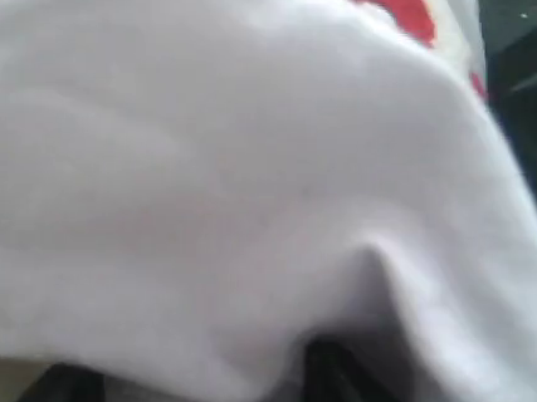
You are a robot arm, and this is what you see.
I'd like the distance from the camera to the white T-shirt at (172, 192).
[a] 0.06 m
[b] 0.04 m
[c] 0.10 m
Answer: [c]
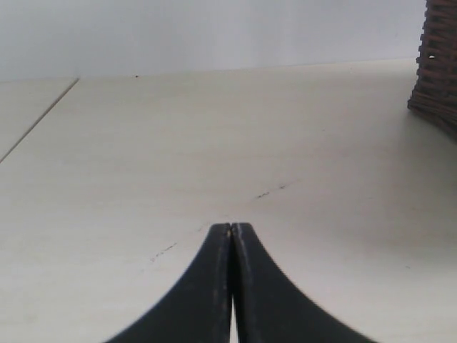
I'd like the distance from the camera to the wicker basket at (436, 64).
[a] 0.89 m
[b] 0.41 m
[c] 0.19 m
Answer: [b]
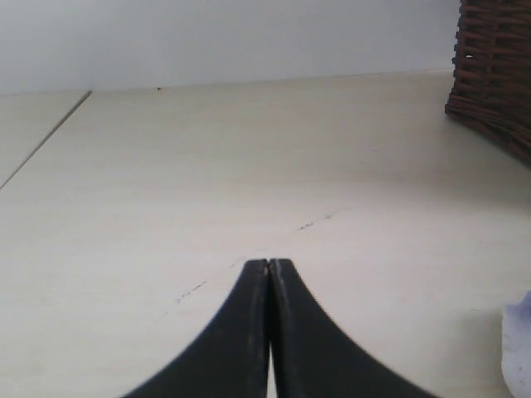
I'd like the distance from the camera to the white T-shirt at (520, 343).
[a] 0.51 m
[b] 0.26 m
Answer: [b]
